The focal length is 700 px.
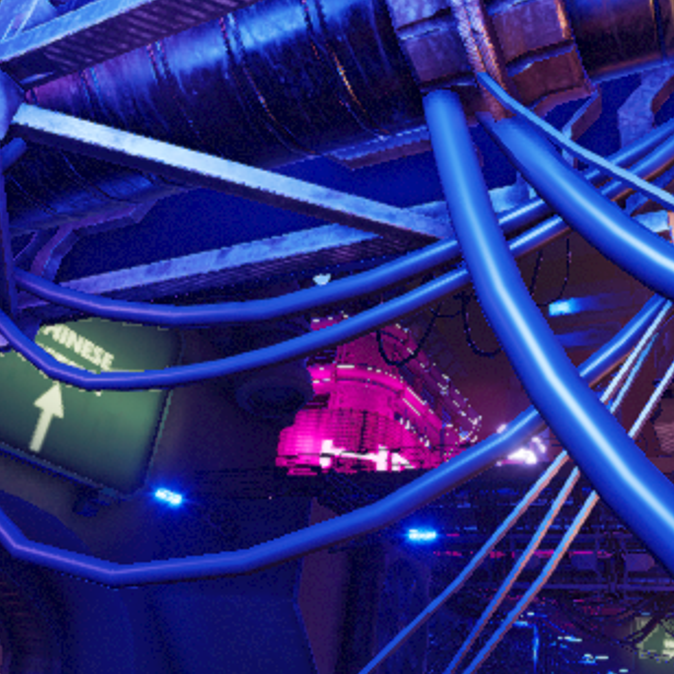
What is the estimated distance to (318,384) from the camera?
56.7 meters

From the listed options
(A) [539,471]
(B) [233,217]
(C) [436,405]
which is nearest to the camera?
(B) [233,217]

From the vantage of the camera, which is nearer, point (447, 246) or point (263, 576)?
point (447, 246)

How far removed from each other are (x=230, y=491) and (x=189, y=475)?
2231mm

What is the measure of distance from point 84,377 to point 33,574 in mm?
19065

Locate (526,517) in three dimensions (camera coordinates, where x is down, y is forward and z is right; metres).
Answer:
(8.60, 33.71, 9.24)

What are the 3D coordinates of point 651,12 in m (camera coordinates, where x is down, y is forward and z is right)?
(-1.44, 2.92, 1.39)

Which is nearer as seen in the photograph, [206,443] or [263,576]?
[263,576]

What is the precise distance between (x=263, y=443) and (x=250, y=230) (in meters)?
21.9

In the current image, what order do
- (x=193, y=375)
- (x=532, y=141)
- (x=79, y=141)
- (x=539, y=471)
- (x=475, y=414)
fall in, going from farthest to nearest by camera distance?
1. (x=475, y=414)
2. (x=539, y=471)
3. (x=193, y=375)
4. (x=79, y=141)
5. (x=532, y=141)

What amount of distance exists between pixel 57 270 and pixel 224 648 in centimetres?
1665

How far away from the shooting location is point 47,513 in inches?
732

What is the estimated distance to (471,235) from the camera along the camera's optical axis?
9.43 feet

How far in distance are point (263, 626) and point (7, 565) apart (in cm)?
727

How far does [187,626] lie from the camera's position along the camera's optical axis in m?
21.0

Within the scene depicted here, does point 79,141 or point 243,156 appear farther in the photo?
point 243,156

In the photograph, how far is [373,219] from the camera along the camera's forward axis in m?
3.97

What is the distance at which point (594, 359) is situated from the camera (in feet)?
10.5

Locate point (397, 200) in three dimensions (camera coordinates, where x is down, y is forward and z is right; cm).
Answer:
(-102, 511, 46)

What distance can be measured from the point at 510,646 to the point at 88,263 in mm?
35017

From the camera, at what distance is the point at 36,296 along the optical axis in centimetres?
562

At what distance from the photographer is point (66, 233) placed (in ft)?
20.9

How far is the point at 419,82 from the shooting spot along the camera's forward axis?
134 inches
